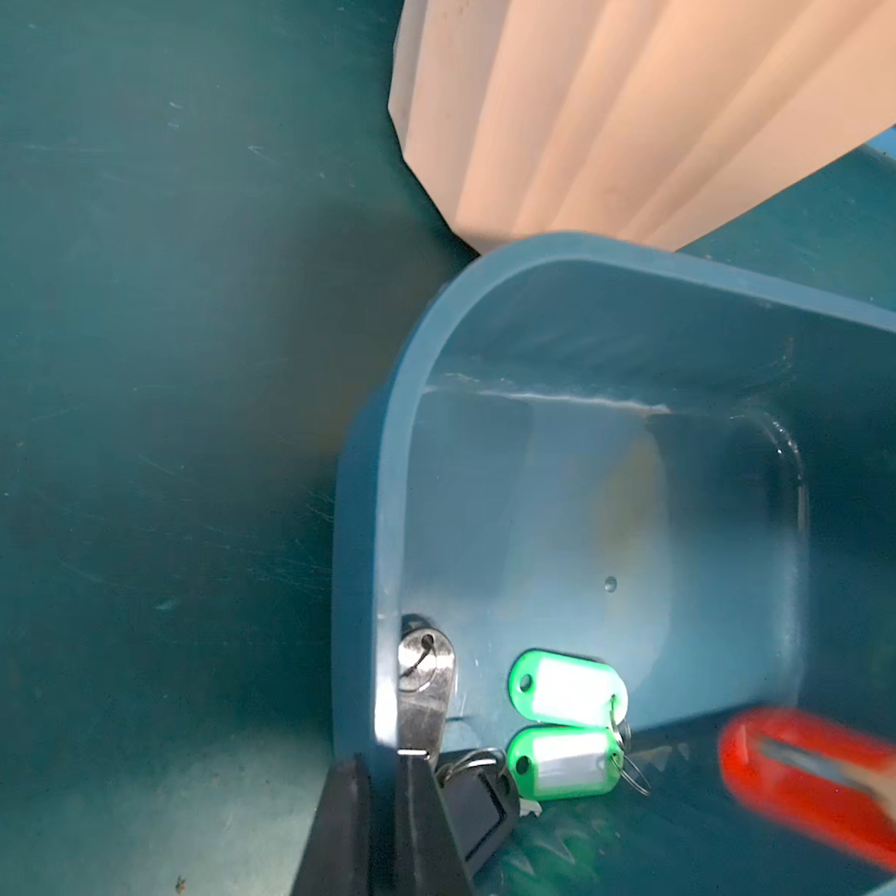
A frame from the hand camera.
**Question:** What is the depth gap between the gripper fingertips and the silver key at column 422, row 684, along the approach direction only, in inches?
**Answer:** about 1.9 inches

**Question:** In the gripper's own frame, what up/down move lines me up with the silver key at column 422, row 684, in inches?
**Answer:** down by 1.4 inches

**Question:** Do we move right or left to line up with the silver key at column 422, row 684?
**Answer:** right

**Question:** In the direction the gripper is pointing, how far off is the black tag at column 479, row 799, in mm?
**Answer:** about 36 millimetres

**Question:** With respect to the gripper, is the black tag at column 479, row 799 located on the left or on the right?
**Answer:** right

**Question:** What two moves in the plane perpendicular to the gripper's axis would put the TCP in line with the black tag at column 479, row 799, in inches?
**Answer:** right by 1.2 inches, then down by 2.8 inches

